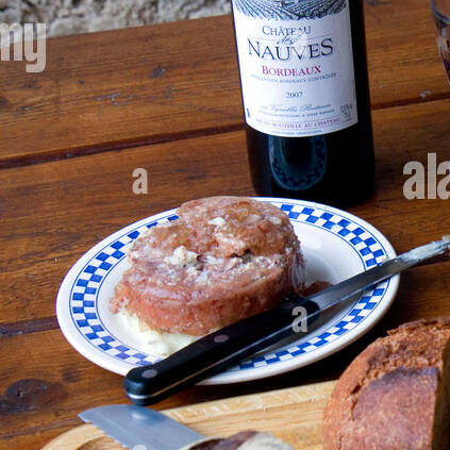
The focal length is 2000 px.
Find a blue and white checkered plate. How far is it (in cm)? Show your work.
Position in the image: (322, 262)
Edge pixels: (60, 315), (397, 277)
Size in the image = √((397 − 60)² + (315 − 277)²) = 339 px
Real size ≈ 17.6 cm
Distance from the camera = focal length × real size ÷ size in the image = 2000 × 17.6 ÷ 339 = 103.8 cm
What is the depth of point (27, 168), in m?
1.194
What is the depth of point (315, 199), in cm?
113.5
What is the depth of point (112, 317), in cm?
102.6
